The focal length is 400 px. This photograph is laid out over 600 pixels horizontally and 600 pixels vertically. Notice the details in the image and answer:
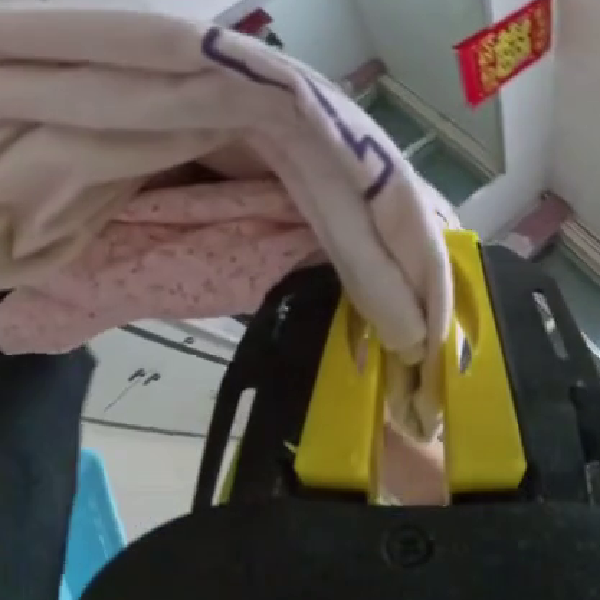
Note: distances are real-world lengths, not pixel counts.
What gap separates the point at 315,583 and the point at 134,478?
2.07 metres

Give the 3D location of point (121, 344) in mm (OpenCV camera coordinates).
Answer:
(-678, 179, 1511)

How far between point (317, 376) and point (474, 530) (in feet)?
0.14

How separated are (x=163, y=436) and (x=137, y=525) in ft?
1.84

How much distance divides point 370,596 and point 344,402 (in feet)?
0.12

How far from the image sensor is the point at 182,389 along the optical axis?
194.6 cm

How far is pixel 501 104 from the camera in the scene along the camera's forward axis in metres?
1.87

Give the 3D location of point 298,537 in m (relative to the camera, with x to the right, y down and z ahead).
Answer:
(-0.002, 0.034, 0.056)

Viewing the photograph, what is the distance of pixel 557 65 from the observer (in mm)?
1716

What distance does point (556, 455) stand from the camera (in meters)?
0.06

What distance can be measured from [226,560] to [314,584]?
13 millimetres

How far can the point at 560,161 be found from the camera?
94.87 inches

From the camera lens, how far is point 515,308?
8.2 cm

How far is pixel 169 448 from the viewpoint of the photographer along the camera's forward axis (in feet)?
6.89

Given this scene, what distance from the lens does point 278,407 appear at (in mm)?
80

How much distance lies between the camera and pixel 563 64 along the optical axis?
165.9 cm

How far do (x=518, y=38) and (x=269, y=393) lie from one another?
219.4cm

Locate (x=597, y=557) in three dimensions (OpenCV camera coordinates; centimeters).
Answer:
(3.7, 3.8, 4.0)
